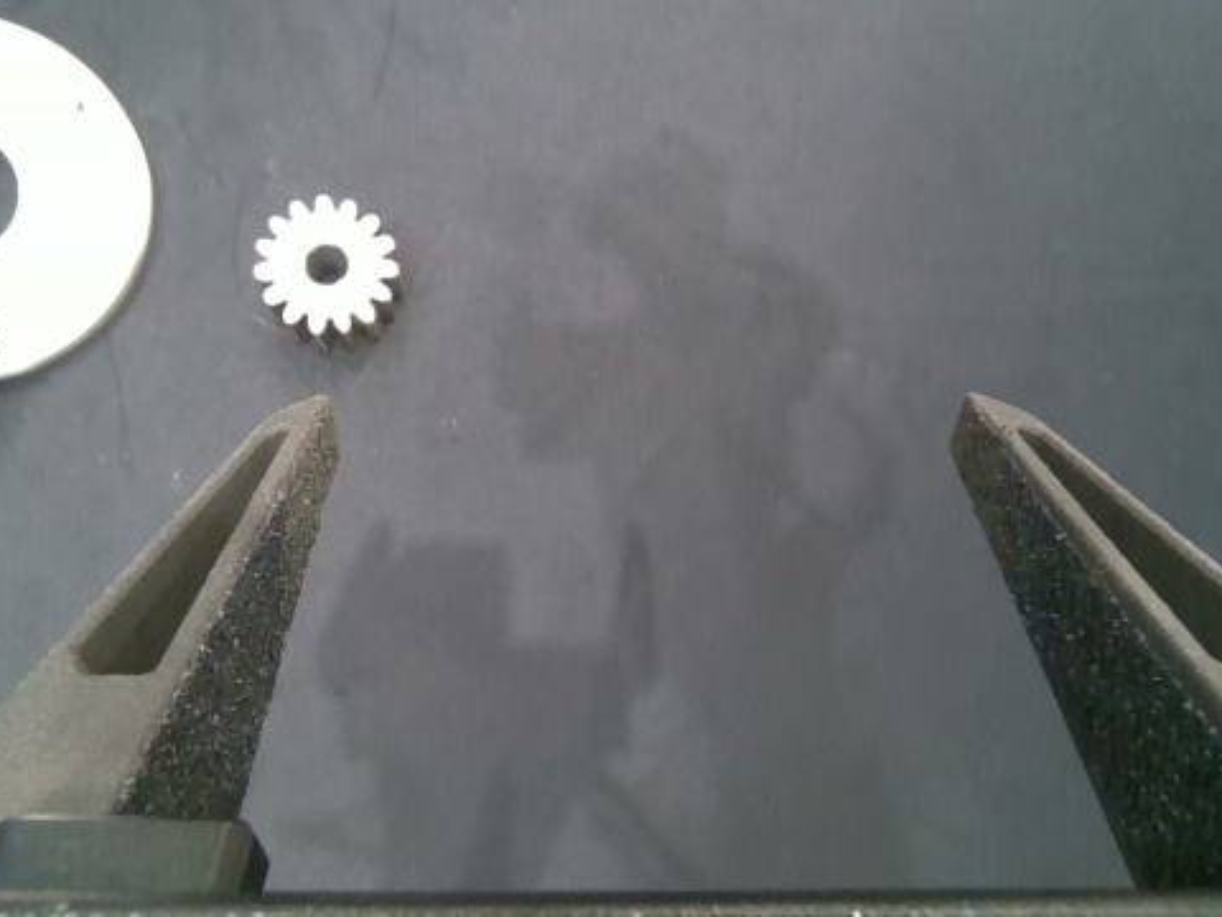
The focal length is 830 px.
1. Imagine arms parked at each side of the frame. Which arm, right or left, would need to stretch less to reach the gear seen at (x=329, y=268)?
left
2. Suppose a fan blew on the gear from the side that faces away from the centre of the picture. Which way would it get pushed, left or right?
right
